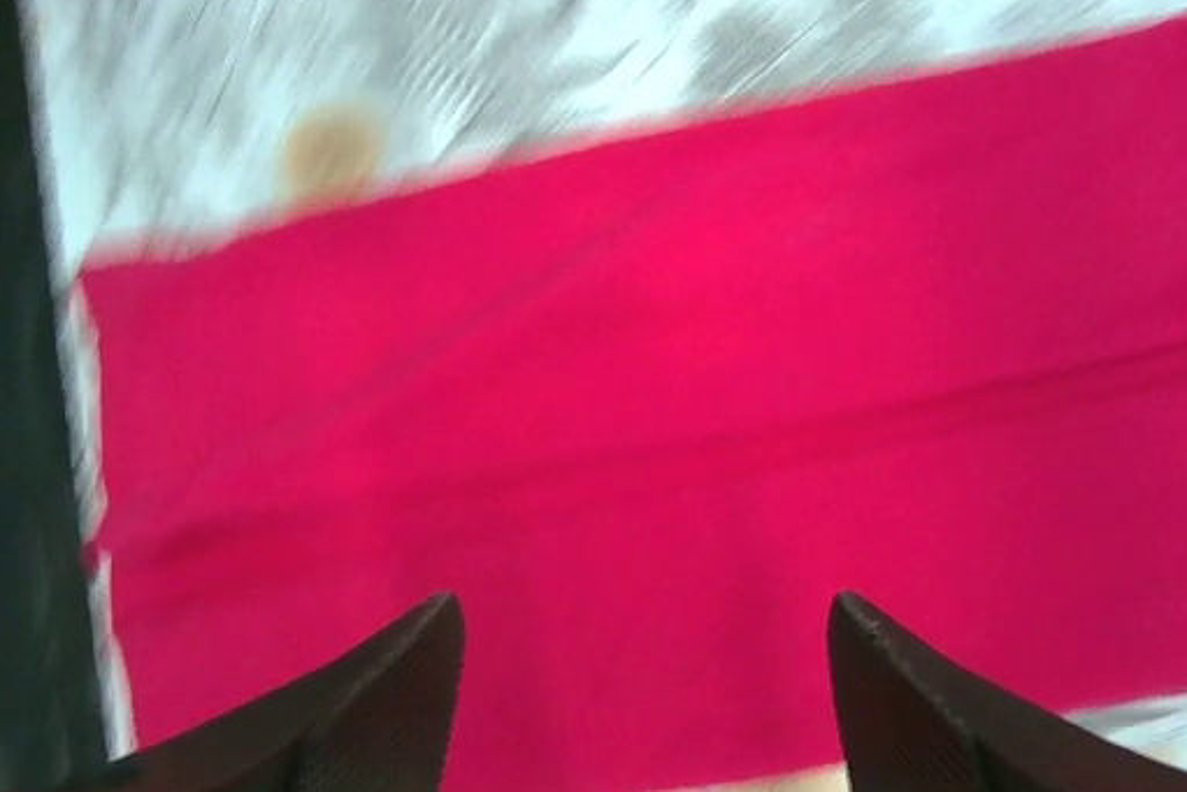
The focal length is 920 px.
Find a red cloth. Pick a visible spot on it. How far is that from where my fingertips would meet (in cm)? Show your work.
Where the fingertips would meet: pixel (642, 613), depth ≈ 14.9 cm
Red cloth: pixel (1009, 351), depth ≈ 30.4 cm
Ahead = object depth - fingertip depth = 30.4 - 14.9 = 15.5 cm
Right of the fingertips ≈ 12.1 cm
Down from the fingertips ≈ -6.7 cm
Distance = √(ahead² + right² + down²) = √(15.5² + 12.1² + (-6.7)²) = 20.8 cm
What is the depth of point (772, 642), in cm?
30.6
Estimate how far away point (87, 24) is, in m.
0.35
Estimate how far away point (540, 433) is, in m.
0.32
